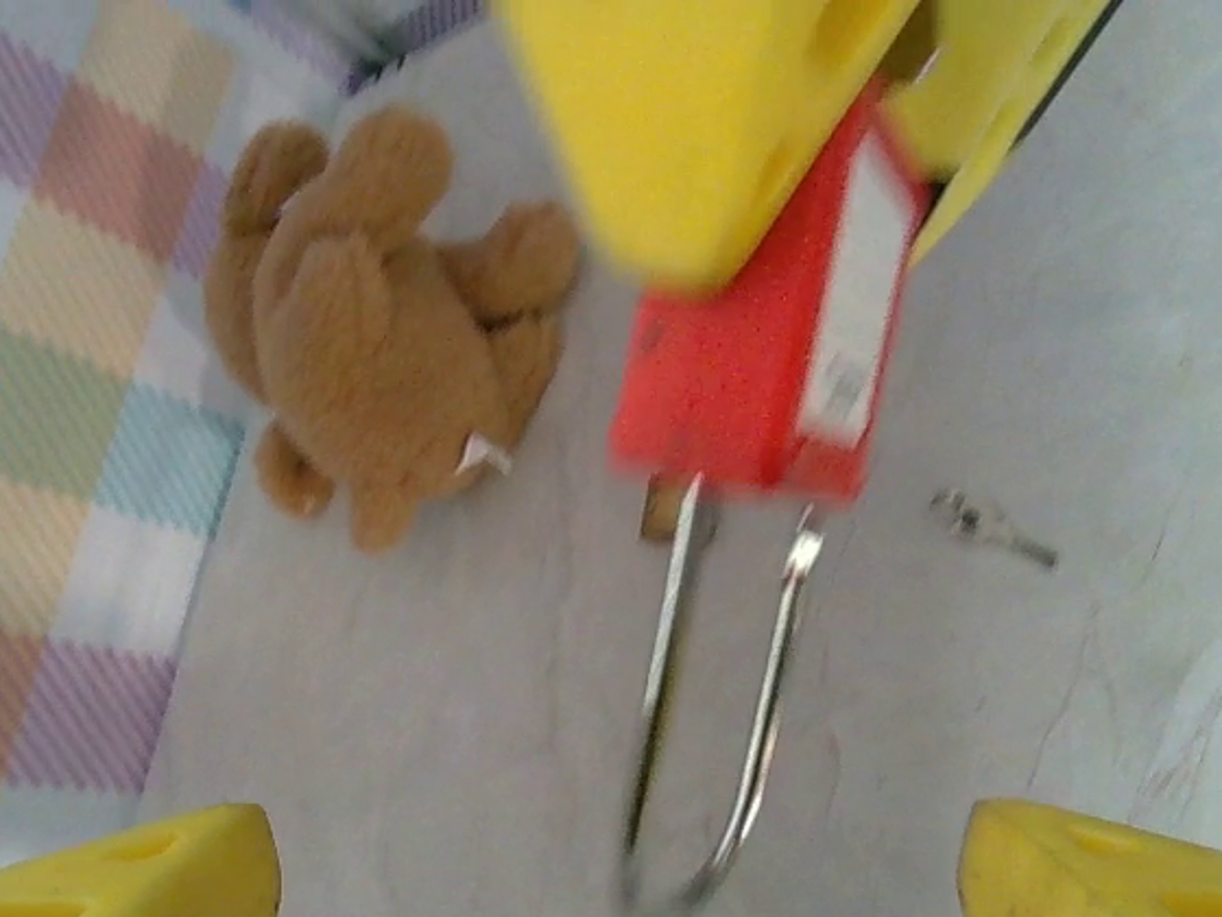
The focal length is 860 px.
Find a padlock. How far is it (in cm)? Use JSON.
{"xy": [756, 380], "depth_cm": 8.7}
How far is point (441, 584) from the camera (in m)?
0.428
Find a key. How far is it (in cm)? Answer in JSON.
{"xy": [978, 522], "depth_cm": 27.3}
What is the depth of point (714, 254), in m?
0.083
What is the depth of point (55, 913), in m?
0.070
